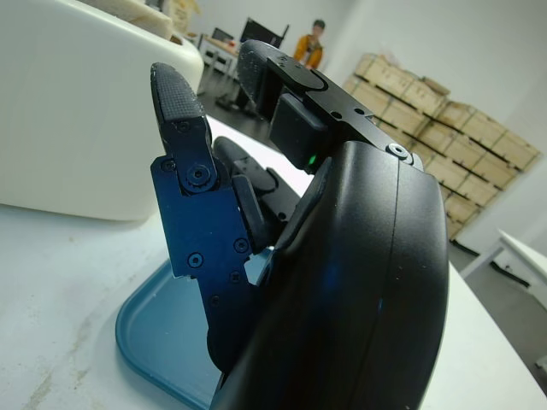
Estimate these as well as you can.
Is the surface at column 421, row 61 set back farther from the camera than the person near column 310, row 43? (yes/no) no
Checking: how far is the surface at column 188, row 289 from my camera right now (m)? 0.214 meters
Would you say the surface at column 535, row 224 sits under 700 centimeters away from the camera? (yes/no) yes
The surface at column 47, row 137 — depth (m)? 0.178 meters
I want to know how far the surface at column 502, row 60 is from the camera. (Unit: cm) 246.9 centimeters
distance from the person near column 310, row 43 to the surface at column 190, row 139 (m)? 3.608 meters
